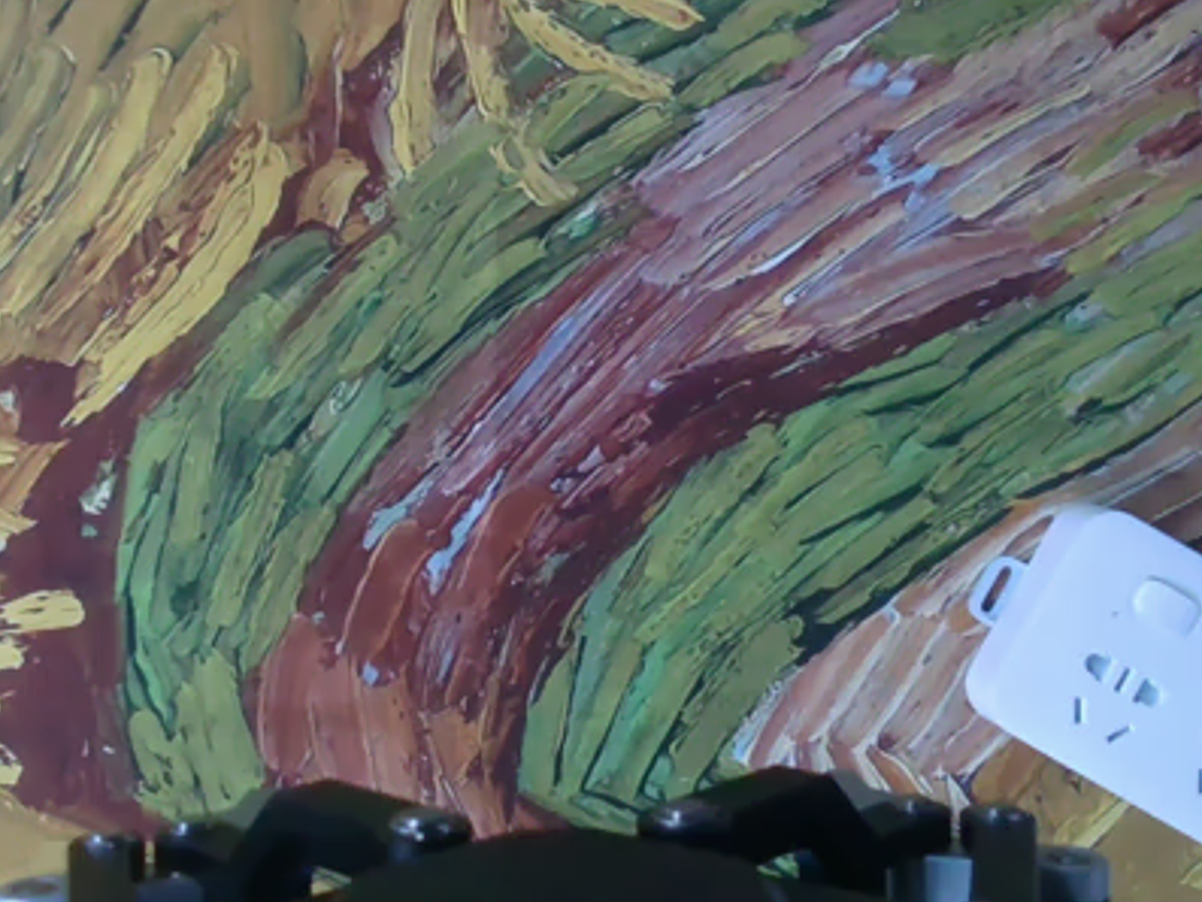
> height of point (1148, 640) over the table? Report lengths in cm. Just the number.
2.9
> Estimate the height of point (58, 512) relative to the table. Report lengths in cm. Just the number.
0.0
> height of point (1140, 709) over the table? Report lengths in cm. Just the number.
2.9
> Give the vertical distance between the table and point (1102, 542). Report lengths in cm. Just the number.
2.9
